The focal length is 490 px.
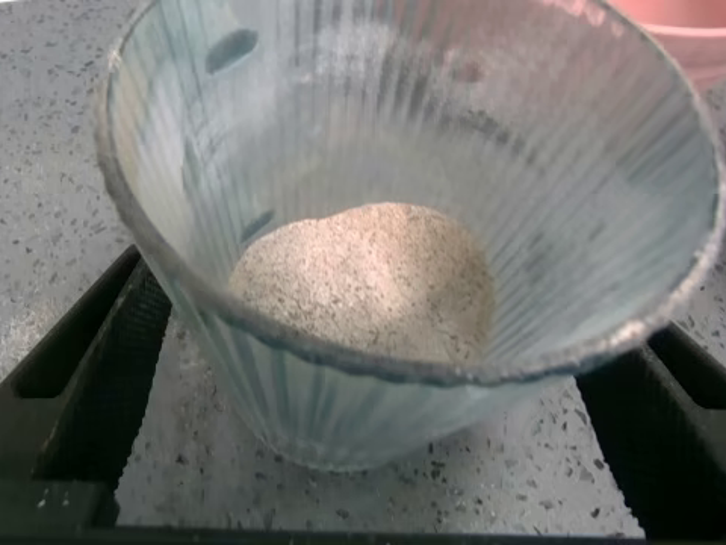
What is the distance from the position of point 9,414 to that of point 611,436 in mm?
103

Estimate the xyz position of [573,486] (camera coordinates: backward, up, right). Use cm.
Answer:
(-15.0, -6.3, 6.2)

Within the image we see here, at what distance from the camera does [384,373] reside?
49 mm

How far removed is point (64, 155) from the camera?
0.18 metres

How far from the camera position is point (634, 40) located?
0.09m

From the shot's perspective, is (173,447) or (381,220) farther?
(381,220)

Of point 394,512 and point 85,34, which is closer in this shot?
point 394,512

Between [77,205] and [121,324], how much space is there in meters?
0.11

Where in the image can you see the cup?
[341, 409]

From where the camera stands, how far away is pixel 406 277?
0.562ft

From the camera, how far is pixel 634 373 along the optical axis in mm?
91

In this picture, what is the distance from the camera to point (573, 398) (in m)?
0.16

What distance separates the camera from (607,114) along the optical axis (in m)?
0.10

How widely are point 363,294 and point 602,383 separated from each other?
8.1 cm

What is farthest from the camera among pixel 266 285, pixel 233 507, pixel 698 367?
pixel 266 285

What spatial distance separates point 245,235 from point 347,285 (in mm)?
38

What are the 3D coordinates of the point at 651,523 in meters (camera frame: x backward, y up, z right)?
(-0.084, -0.041, 0.047)

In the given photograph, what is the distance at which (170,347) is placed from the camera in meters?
0.15
